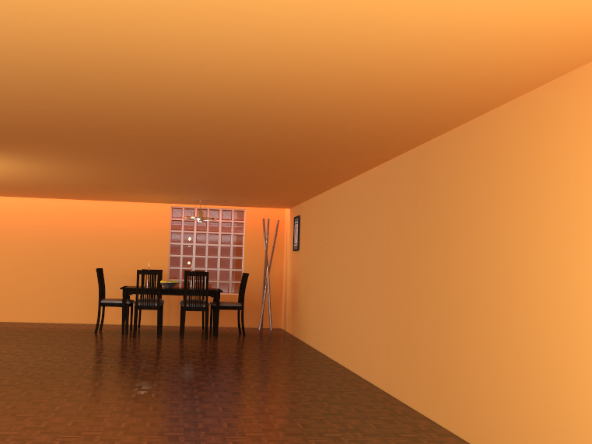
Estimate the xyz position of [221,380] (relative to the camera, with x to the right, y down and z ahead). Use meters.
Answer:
(-0.57, 1.22, 5.27)

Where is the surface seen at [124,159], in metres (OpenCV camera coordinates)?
(-1.38, -0.51, 5.49)

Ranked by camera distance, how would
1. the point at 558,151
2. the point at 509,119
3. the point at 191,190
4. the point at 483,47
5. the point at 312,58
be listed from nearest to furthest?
the point at 483,47 < the point at 312,58 < the point at 558,151 < the point at 509,119 < the point at 191,190

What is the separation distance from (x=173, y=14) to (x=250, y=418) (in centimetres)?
251

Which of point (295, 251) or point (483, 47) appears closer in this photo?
point (483, 47)

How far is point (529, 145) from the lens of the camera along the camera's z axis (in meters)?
3.17

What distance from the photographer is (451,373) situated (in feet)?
12.9

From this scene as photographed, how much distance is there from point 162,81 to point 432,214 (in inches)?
77.4

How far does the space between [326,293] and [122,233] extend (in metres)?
3.82

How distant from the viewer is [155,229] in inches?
386

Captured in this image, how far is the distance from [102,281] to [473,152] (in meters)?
6.11

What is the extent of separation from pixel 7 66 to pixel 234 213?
23.4ft

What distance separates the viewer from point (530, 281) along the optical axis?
3107 millimetres

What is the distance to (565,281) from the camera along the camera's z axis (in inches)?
112

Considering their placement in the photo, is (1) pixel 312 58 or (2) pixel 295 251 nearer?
(1) pixel 312 58

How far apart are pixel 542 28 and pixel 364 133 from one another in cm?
190

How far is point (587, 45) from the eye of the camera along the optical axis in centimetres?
254

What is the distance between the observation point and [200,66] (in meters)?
2.88

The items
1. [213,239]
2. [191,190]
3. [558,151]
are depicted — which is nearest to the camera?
[558,151]

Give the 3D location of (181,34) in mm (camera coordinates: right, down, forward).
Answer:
(-415, -680, 2489)

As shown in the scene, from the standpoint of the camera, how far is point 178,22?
7.77ft

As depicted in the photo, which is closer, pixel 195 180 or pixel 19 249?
pixel 195 180

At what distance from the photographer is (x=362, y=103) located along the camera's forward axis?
11.4ft
